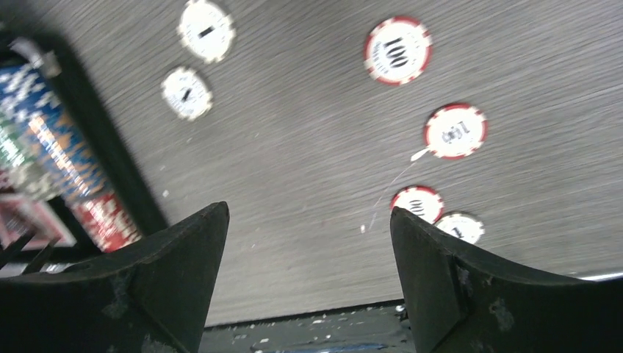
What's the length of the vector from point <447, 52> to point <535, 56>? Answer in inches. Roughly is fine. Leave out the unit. 2
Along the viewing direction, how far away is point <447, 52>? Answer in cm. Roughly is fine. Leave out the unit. 19
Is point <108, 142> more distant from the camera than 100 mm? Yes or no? yes
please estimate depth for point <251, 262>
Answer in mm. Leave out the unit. 328
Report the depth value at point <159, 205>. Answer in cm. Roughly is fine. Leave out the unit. 31
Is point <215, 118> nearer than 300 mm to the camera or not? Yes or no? yes
